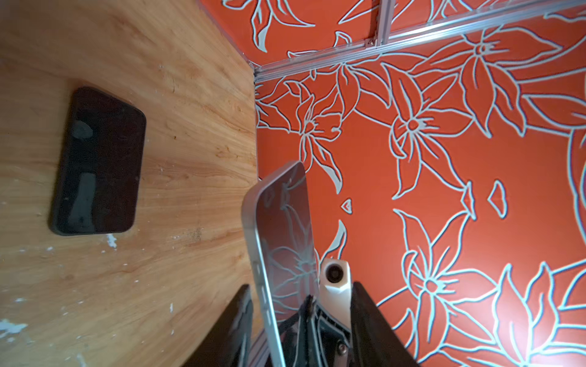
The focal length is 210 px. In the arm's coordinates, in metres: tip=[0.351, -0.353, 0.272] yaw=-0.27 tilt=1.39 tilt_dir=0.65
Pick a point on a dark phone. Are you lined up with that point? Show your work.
Dark phone: at (96, 191)
Where the gripper would land if lowered straight down: (263, 295)
Gap right in the image ≈ 0.042 m (measured in the arm's xy plane; from this camera angle, the point appears left of the landing spot)
Gap up in the image ≈ 0.089 m
Image right, in the arm's axes = (cos(yaw), sin(yaw)) = (cos(-0.27), sin(-0.27)) = (0.964, -0.267)
Image up, in the arm's axes = (-sin(yaw), cos(yaw)) = (0.267, 0.964)
Move = gap right * image right + gap up * image up = 0.042 * (0.964, -0.267) + 0.089 * (0.267, 0.964) = (0.064, 0.075) m
Target = tip + move = (0.351, -0.353) + (0.064, 0.075) = (0.415, -0.278) m
Distance to move = sqrt(0.064^2 + 0.075^2) = 0.099 m
Lined up (within 0.02 m)? 0.099 >= 0.02, so no
